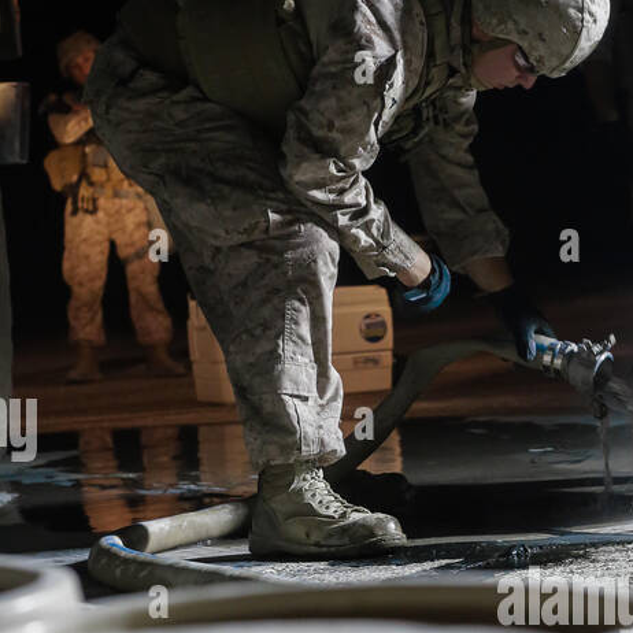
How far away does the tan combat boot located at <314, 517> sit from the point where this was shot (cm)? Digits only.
493.2
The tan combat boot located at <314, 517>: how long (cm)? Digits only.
25.2
